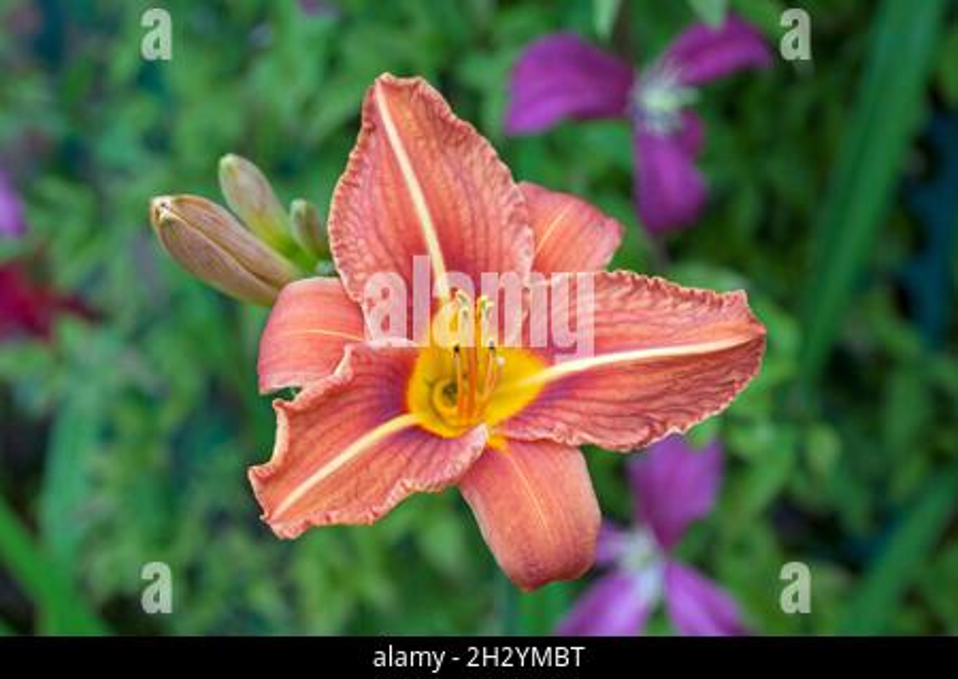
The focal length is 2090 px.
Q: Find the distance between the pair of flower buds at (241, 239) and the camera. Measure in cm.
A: 45.3 centimetres
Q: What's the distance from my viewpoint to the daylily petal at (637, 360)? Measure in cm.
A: 44.1 centimetres
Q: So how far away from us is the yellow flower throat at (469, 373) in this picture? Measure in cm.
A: 46.6 centimetres
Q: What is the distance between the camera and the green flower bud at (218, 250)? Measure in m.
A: 0.447 metres
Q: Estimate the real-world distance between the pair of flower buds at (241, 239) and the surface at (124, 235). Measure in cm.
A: 30.5 centimetres
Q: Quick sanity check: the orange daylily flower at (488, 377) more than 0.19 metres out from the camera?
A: yes
